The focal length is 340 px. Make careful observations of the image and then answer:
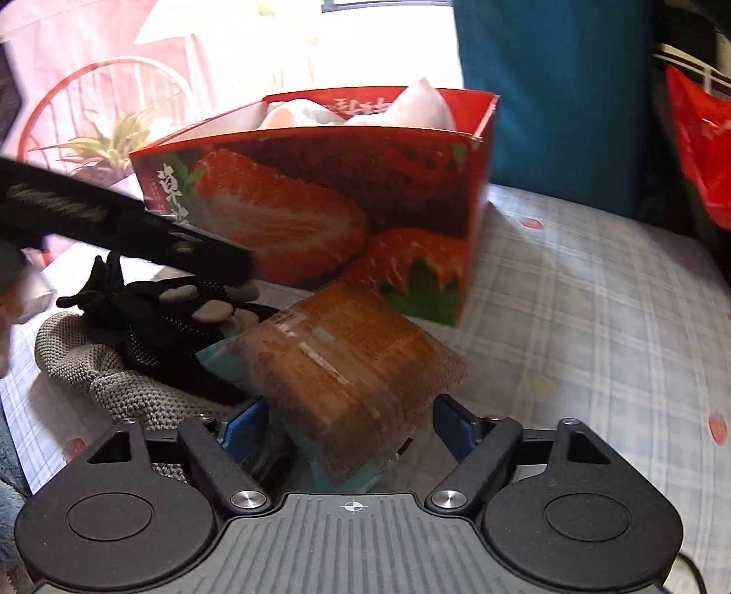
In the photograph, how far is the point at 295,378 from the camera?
5.16 inches

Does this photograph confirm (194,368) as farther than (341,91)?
No

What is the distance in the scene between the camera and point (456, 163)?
0.149m

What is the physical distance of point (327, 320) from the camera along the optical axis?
0.154 metres

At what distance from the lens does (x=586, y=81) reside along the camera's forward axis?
0.829 ft

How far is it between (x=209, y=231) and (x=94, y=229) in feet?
0.653

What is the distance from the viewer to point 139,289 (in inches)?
9.30

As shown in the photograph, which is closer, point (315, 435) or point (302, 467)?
point (315, 435)

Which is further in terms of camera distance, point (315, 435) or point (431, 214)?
point (431, 214)

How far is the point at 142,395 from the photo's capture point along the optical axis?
0.567 feet

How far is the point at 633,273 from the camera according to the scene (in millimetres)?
246

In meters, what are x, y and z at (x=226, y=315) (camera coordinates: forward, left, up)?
(0.220, 0.082, 0.003)

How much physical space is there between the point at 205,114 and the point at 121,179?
9.64 inches

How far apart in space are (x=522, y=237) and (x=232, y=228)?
0.884 feet

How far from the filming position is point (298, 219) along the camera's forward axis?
22.0 centimetres

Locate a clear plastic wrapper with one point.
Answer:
(347, 366)

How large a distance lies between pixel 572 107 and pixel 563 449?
0.431 m

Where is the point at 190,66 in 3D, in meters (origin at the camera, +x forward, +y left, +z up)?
(0.518, 0.336, 0.541)

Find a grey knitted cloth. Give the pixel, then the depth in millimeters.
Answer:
[105, 379], 177 millimeters
